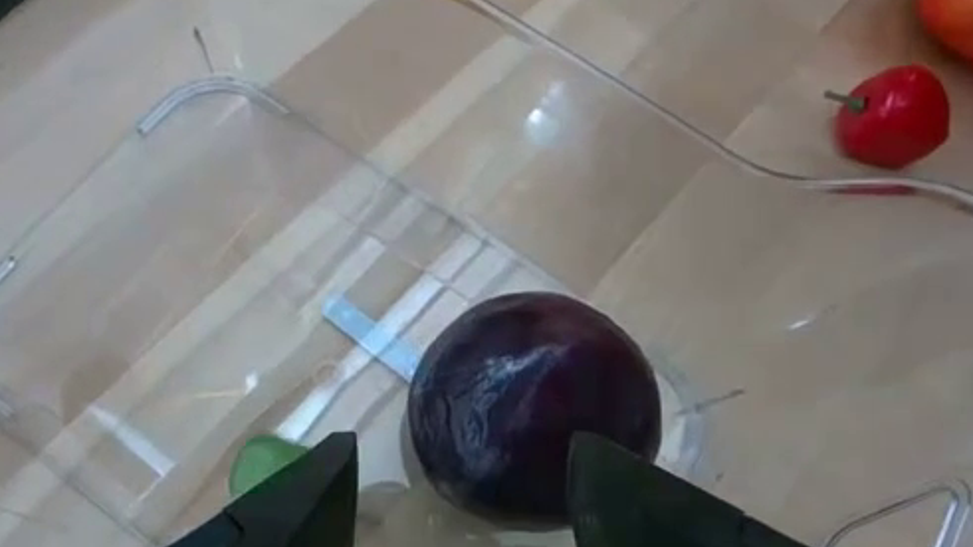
Left or right of the claw is the dark purple round vegetable at [534, 371]?
right
Distance from the jaw tips to the dark purple round vegetable at [534, 371] along the approach axis? Report lengths in inches. Just the number.
2.1
